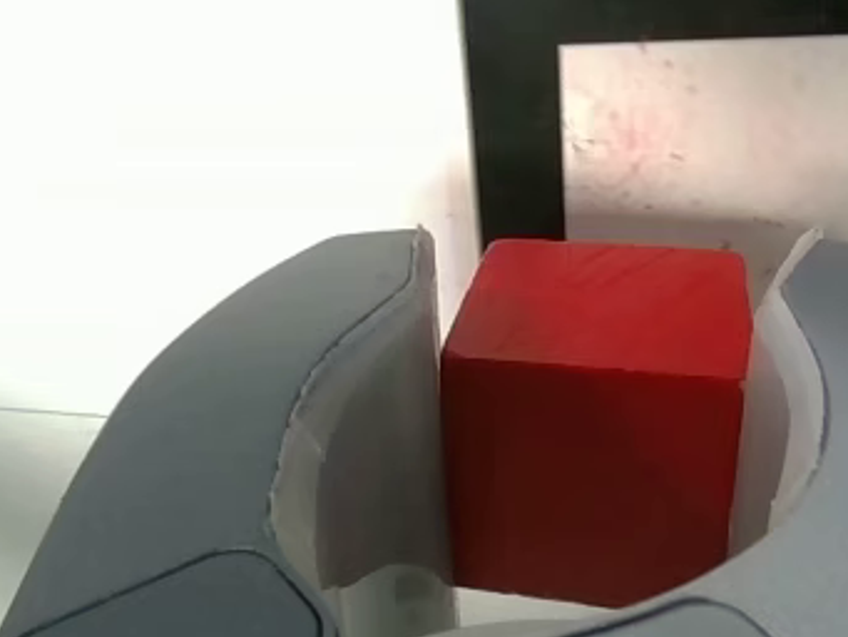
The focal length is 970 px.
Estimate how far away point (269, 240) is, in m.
0.21
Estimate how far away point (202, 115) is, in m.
0.20
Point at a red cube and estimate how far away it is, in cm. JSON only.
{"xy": [560, 454], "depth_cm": 12.5}
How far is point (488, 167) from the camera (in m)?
0.19
